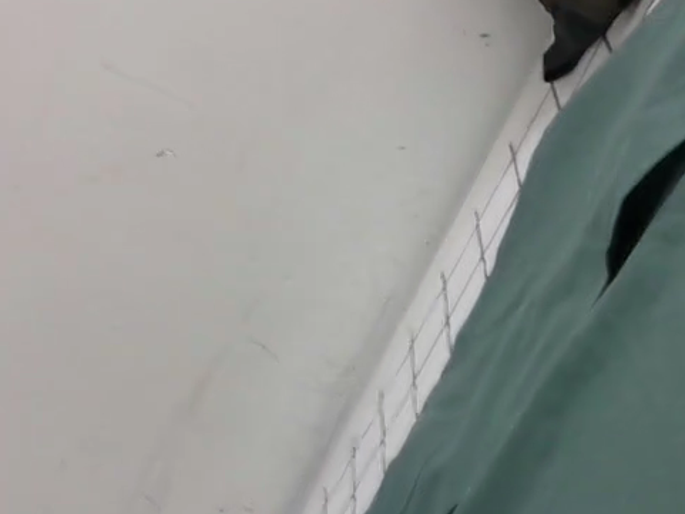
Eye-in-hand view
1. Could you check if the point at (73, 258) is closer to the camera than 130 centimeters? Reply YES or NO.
YES
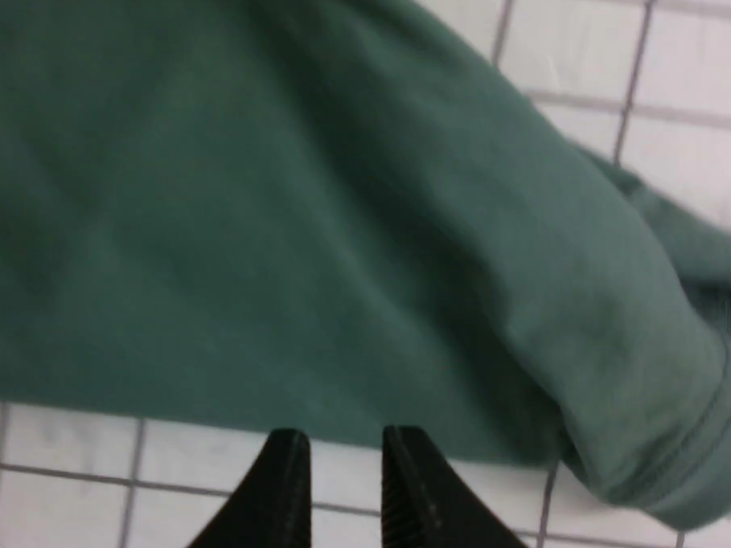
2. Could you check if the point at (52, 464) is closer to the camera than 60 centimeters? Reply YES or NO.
YES
